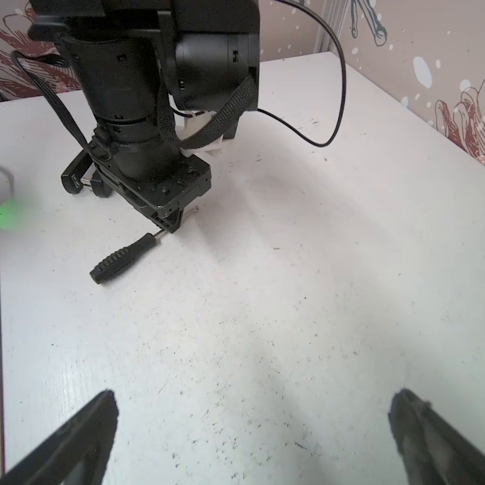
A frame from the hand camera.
Does the end effector need a leftward or rightward shift to align with the screwdriver?
left
Tell me the along-axis distance from the gripper's tips to the screwdriver.
about 20.2 cm
